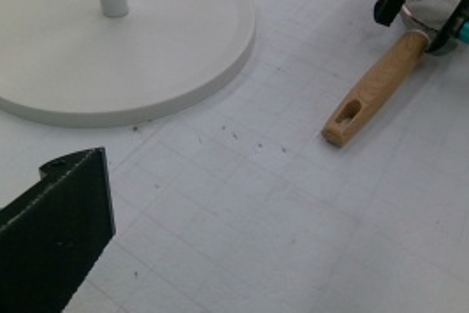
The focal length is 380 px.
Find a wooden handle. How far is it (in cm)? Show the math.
Location: (382, 80)
Edge pixels: (364, 77), (388, 98)
Apparent span = √((388 − 364)² + (98 − 77)²) = 32 px
Actual span ≈ 2.0 cm
Depth = focal length × actual span ÷ apparent span = 380 × 2.0 ÷ 32 = 23.8 cm
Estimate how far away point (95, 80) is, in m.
0.240
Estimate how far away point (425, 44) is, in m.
0.279
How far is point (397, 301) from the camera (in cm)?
17.6
